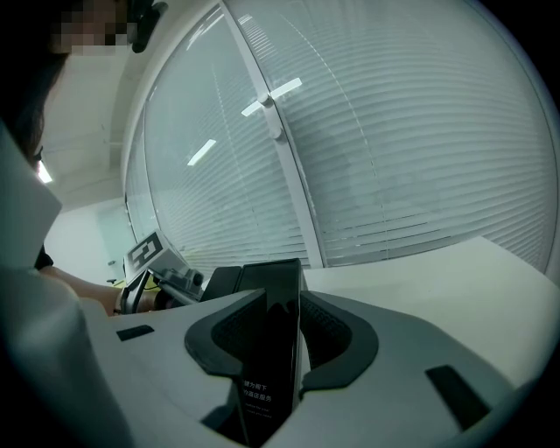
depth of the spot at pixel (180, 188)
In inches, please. Roughly 21.3 inches.
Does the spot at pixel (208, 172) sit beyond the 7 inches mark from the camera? Yep.
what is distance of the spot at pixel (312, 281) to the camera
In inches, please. It's roughly 11.4 inches from the lens.
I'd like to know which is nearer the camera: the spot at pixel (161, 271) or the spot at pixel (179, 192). Going with the spot at pixel (161, 271).
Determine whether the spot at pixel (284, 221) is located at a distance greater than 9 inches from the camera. Yep.
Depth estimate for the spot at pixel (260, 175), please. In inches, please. Maybe 14.0 inches.
